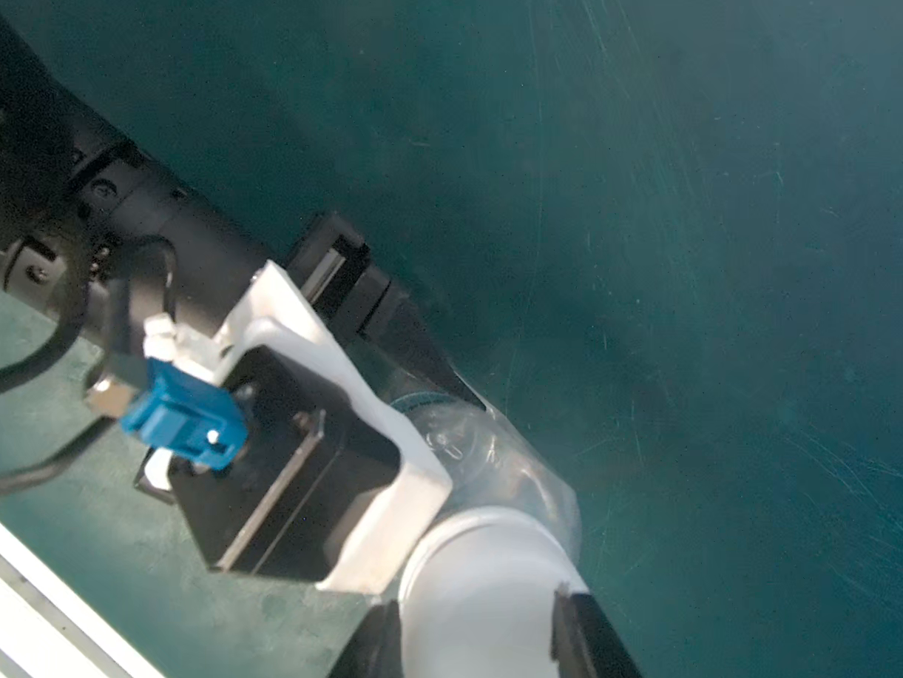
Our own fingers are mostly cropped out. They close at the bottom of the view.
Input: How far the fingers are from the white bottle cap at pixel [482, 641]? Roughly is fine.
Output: About 5 mm
